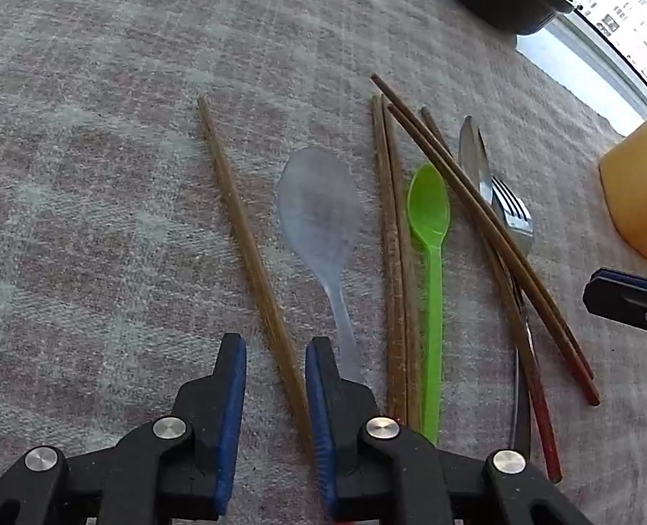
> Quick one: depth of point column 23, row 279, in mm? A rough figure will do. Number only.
115
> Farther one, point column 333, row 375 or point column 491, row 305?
point column 491, row 305
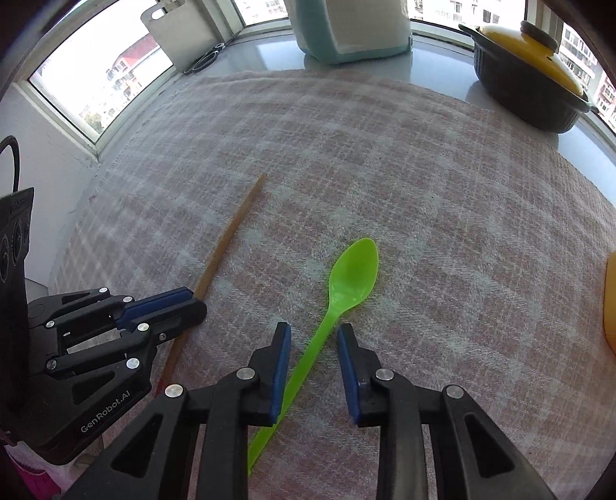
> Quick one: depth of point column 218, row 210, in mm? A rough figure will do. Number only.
174
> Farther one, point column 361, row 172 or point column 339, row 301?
point column 361, row 172
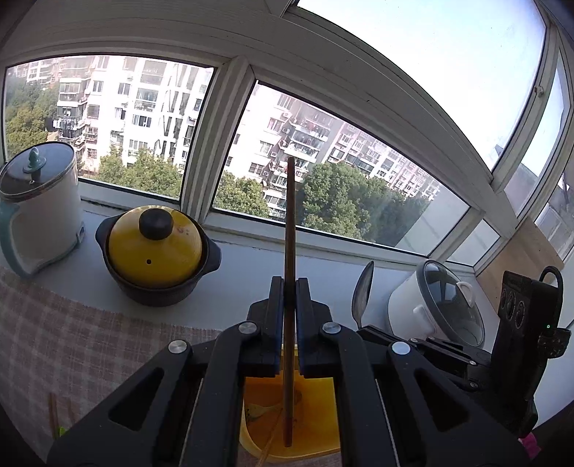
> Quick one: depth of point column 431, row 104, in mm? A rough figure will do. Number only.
361
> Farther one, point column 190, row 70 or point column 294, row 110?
point column 294, row 110
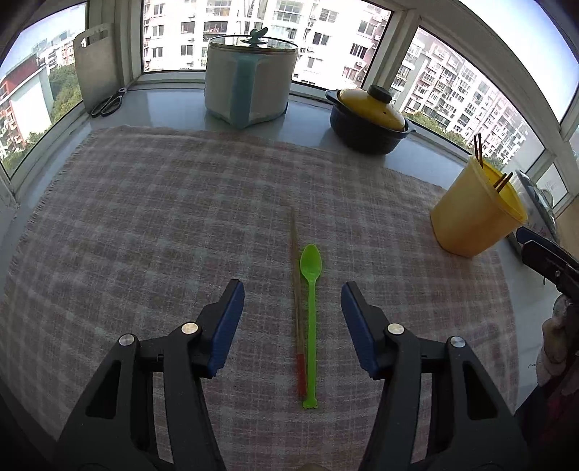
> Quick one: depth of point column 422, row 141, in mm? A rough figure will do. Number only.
541
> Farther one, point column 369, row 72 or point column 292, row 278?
point column 369, row 72
